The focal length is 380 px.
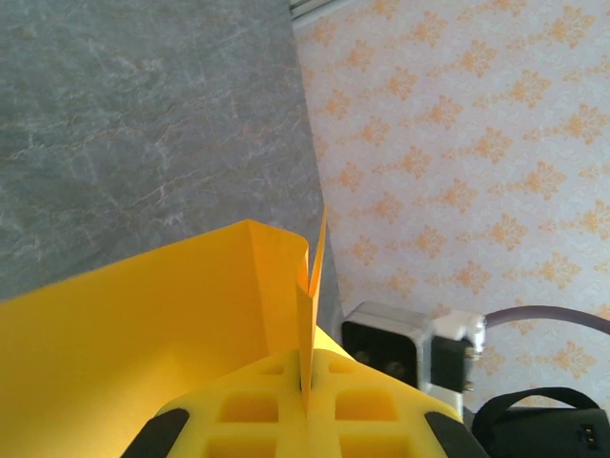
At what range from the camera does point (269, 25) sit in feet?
1.962

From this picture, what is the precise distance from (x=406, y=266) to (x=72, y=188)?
0.548 meters

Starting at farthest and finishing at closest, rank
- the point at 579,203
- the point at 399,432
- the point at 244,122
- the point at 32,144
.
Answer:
1. the point at 579,203
2. the point at 244,122
3. the point at 32,144
4. the point at 399,432

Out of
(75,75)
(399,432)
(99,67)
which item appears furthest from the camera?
(99,67)

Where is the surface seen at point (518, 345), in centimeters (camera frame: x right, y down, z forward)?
(35.0, 18.5, 59.5)

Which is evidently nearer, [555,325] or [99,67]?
[99,67]

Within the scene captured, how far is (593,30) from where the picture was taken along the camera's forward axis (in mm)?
523

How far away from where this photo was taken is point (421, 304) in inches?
26.56

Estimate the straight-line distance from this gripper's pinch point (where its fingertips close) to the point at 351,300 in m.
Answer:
0.662

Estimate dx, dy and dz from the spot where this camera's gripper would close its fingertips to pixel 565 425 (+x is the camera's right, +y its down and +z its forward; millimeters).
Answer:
(148, 75, 116)

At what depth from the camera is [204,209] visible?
41.1cm

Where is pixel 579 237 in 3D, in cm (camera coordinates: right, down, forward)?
(41.2, 1.1, 54.9)

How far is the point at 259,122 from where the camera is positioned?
0.533 m

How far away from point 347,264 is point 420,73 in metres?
0.368

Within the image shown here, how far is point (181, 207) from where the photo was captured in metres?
0.382

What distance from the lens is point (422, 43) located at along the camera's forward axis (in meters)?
0.636

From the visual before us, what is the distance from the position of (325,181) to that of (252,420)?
0.691 m

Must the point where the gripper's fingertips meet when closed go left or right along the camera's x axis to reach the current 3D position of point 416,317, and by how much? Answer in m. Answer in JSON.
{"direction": "right", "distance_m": 0.056}

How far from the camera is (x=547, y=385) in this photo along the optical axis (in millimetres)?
579

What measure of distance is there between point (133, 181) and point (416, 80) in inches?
20.29

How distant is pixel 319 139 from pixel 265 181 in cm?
26.5

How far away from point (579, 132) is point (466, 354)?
20.91 inches

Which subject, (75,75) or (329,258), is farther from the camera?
(329,258)

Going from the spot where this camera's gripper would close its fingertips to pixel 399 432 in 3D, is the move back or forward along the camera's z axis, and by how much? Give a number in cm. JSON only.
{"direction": "back", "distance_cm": 3.6}

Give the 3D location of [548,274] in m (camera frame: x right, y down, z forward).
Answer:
(0.382, 0.068, 0.573)

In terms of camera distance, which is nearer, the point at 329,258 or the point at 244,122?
the point at 244,122

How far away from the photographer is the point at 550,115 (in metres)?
0.555
